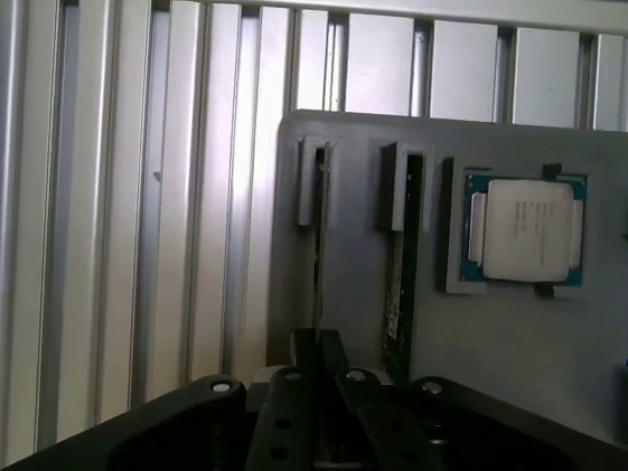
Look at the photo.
Q: What's the grasp width for the processor chip located at <525, 229> in inches? Answer in a sentence.
A: A gripper closing on the processor chip located at <525, 229> needs an opening of about 2.0 inches.
Q: The processor chip located at <525, 229> to the grey holder plate located at <361, 292>, how far in inches? Answer in a sentence.
A: The distance of the processor chip located at <525, 229> from the grey holder plate located at <361, 292> is about 2.9 inches.
Q: Along the viewing direction, how far away is the processor chip located at <525, 229> in inches? Answer in a sentence.
A: The image puts the processor chip located at <525, 229> at a depth of 7.2 inches.
